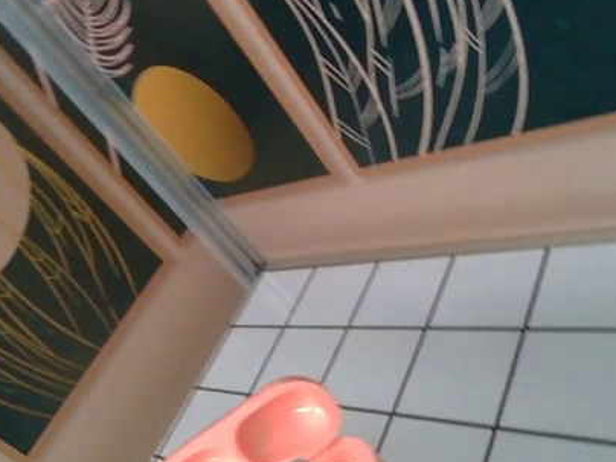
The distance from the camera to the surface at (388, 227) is 746 millimeters.
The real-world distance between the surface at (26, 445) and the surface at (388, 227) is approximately 502 millimeters.
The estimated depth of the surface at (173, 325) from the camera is 825 millimeters.
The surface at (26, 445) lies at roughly 657 millimeters from the camera.
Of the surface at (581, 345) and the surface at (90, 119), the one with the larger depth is the surface at (90, 119).
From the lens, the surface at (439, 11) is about 517 millimeters away.
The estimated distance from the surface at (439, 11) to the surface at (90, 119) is 464 millimeters.
